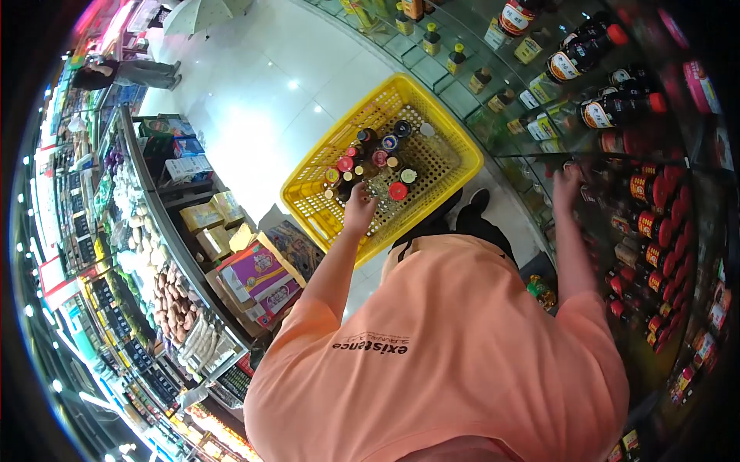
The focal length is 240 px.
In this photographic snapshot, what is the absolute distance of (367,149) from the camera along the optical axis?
35.51 inches

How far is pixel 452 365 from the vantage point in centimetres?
21.4

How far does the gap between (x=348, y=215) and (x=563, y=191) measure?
1.797 feet

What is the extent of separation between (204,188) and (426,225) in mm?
2129

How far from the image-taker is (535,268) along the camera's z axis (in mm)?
1331

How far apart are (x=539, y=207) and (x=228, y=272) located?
6.027 ft

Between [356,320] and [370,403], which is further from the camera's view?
[356,320]

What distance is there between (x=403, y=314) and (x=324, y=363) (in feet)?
0.387

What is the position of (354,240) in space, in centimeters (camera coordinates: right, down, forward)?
(-5.6, 1.1, 55.9)

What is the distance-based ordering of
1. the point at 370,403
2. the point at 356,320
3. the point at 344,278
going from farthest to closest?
1. the point at 344,278
2. the point at 356,320
3. the point at 370,403

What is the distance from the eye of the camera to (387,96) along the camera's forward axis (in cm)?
66.3

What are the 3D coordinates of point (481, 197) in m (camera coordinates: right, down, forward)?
(0.652, -0.238, 1.396)

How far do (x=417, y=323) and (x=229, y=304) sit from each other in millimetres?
1286

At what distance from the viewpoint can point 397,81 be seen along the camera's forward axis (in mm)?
600

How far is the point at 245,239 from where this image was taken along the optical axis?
1.392 metres

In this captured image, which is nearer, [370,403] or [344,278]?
[370,403]

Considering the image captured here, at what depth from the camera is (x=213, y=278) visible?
118.6 centimetres

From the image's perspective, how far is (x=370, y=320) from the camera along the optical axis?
287mm

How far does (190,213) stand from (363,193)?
60.64 inches

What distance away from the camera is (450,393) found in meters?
0.184

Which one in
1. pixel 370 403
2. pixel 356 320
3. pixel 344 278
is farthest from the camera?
pixel 344 278

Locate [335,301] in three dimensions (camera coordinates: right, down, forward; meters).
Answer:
(-0.093, 0.142, 0.492)
